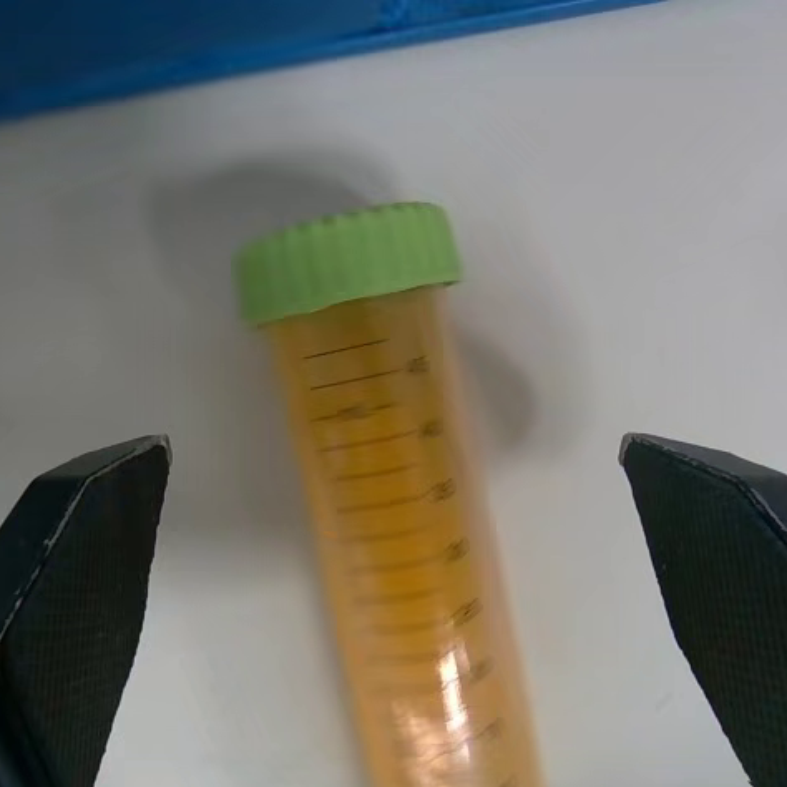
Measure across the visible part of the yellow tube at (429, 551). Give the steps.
Physical size ≈ 2.9 cm
Opposite edges: (324, 574), (489, 539)
Size in the image = √((489 − 324)² + (574 − 539)²) = 169 px
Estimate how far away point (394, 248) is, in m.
0.095
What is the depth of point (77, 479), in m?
0.074
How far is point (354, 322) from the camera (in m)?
0.100
